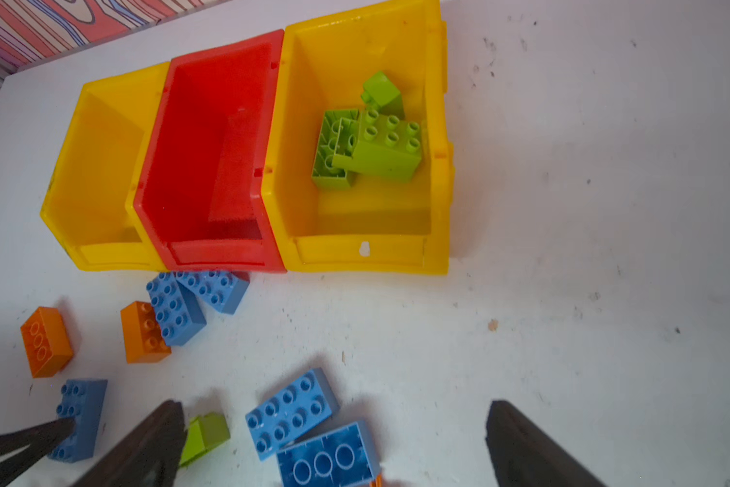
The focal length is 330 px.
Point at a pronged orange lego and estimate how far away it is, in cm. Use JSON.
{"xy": [49, 352], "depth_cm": 33.0}
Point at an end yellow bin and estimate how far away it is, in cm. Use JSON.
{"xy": [380, 225], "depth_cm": 27.7}
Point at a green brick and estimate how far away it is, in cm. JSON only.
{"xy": [380, 93], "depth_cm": 27.0}
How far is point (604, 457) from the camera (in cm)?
19.0
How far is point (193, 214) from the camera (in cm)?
32.0
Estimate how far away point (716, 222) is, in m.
0.208
